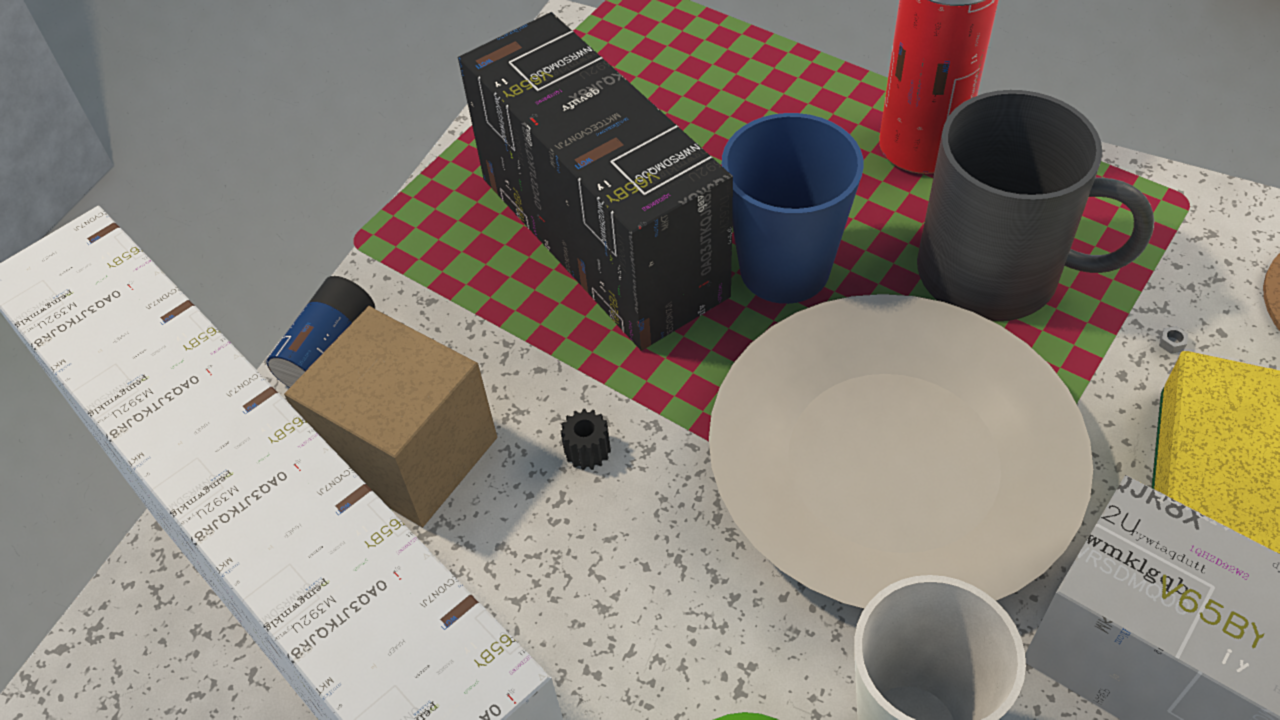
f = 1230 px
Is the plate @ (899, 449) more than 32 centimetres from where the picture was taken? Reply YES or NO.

YES

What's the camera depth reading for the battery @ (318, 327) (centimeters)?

67.2 centimetres

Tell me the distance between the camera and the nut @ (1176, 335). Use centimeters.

67.7 centimetres

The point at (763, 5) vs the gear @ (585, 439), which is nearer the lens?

the gear @ (585, 439)

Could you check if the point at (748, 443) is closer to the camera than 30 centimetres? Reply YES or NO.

NO

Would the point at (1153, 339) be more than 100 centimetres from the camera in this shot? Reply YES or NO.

NO

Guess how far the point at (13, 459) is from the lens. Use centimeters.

180.2 centimetres

